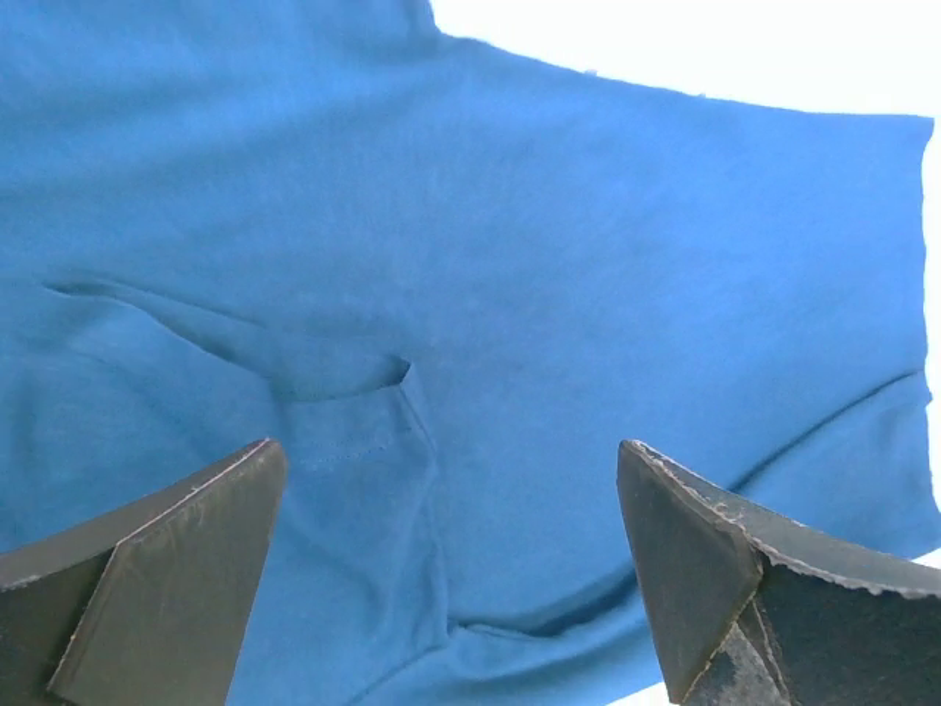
**In gripper-forward terms, how far away is the blue cloth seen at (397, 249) from the tips?**
0.124 m.

**From the wrist camera, does the blue cloth show up left or right of the gripper?**
My answer: left.

